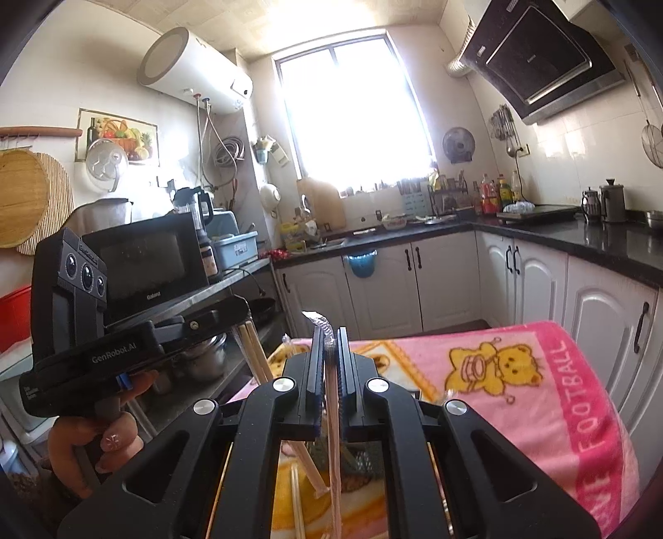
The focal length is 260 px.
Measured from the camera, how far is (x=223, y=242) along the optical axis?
1.160m

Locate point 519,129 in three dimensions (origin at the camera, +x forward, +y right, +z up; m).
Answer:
(1.155, 1.287, 0.970)

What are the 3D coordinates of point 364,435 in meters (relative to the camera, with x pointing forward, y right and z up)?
(0.067, 0.011, -0.051)

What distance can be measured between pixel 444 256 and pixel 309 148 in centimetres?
143.2

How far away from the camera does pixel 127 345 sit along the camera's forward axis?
0.295ft

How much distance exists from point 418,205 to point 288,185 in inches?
41.44

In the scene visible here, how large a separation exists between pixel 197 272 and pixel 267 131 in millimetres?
1711

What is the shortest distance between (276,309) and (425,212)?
4.299 feet

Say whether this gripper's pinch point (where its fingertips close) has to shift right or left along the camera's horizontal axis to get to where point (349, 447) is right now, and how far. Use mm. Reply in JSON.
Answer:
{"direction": "right", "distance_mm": 24}

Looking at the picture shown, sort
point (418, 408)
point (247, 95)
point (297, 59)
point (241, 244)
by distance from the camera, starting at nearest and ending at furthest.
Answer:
point (418, 408) → point (241, 244) → point (247, 95) → point (297, 59)

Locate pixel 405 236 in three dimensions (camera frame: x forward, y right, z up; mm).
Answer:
(1399, 437, 208)

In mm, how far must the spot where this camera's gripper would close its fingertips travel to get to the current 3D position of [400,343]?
551

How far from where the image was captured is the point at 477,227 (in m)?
1.253

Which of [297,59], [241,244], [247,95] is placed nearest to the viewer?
[241,244]

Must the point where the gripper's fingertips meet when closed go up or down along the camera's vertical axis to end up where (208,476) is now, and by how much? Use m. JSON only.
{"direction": "down", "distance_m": 0.018}

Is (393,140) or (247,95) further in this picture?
(393,140)

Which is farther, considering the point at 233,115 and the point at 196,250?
the point at 233,115

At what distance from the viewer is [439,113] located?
5.391 feet

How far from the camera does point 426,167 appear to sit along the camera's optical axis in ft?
5.978

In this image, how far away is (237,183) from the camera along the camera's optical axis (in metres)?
1.734

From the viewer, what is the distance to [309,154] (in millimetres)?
2015

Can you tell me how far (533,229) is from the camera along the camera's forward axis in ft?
2.402

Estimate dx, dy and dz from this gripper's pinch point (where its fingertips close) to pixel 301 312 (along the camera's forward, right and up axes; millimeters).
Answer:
(1490, -183, -219)

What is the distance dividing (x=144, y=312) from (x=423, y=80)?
242.7cm

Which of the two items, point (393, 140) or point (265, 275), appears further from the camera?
point (393, 140)

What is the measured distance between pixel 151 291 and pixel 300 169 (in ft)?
5.712

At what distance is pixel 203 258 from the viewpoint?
969mm
